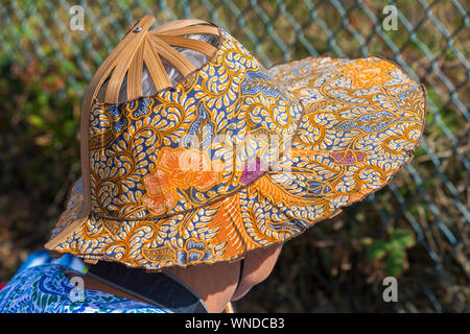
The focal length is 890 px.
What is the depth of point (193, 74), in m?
0.809
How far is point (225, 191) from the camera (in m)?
0.821
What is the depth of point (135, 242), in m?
0.814
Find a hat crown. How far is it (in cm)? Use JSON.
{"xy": [185, 133], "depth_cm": 80.8}
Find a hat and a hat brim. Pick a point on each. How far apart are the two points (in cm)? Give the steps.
Hat: pixel (228, 147), depth ~ 81.9 cm
Hat brim: pixel (294, 189), depth ~ 82.8 cm
Difference across the image ~ 7.2 cm
Depth difference = 82.8 - 81.9 = 0.9 cm
Total distance = sqrt(difference across the image**2 + depth difference**2) = sqrt(7.2**2 + 0.9**2) = 7.3 cm
